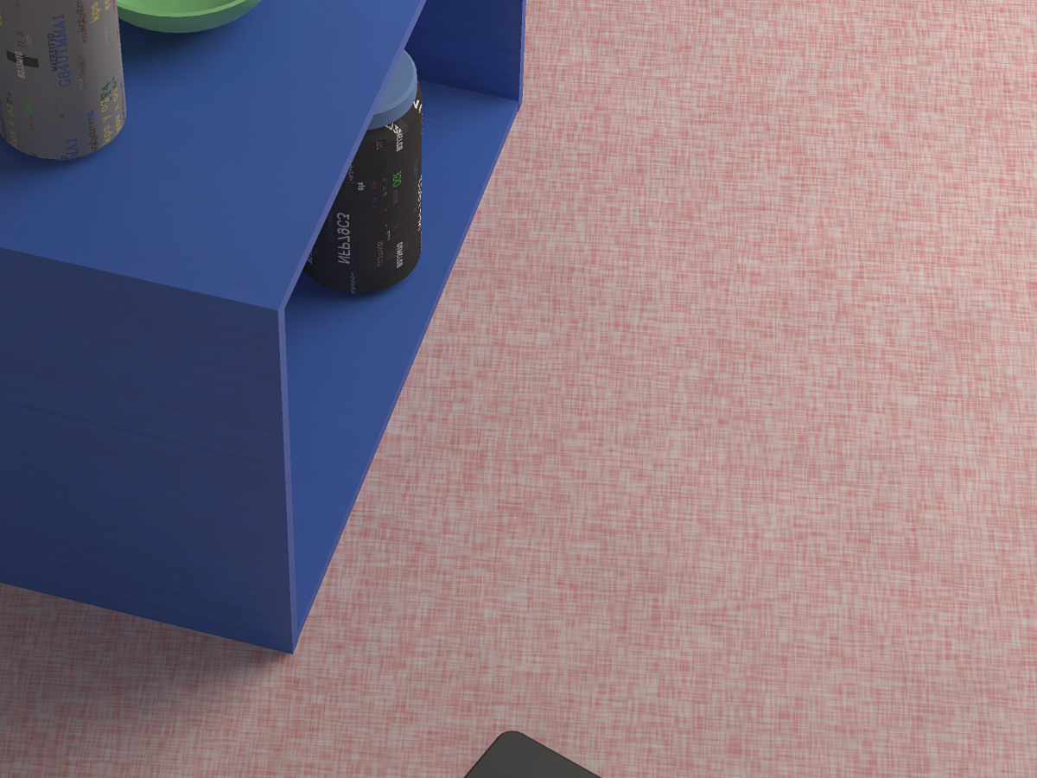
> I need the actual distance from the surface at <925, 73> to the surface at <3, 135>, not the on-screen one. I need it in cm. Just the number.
71
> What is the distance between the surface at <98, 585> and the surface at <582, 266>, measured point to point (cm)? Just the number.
38
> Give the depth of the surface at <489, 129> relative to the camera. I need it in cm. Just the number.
203
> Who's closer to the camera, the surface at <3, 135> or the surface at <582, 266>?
surface at <3, 135>
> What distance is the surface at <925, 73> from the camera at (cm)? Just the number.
209
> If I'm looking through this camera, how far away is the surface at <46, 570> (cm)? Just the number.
176
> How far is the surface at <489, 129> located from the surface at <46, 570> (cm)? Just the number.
44
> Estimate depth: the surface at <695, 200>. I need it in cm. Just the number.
200
